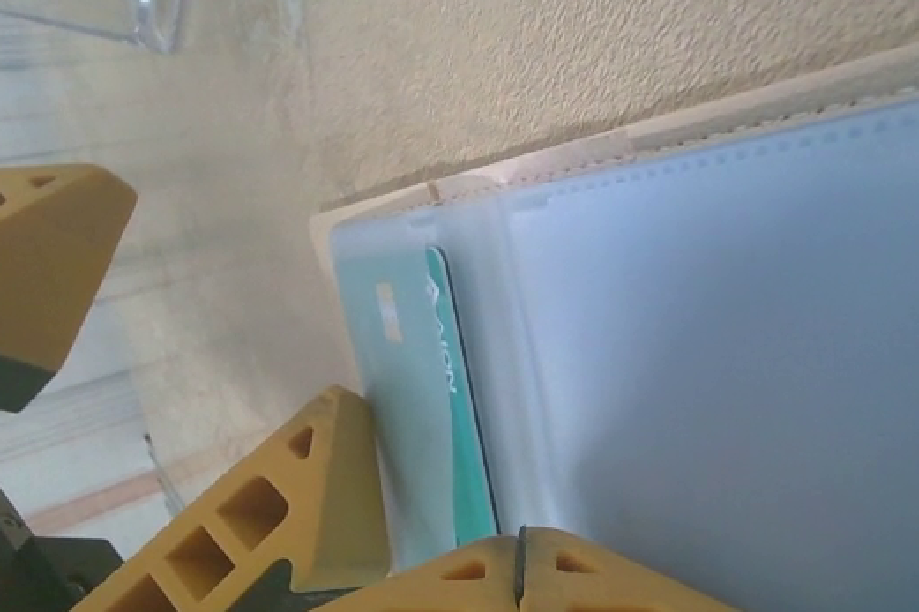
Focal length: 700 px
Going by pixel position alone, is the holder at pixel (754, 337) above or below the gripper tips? Above
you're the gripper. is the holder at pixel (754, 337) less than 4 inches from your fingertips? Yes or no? Yes
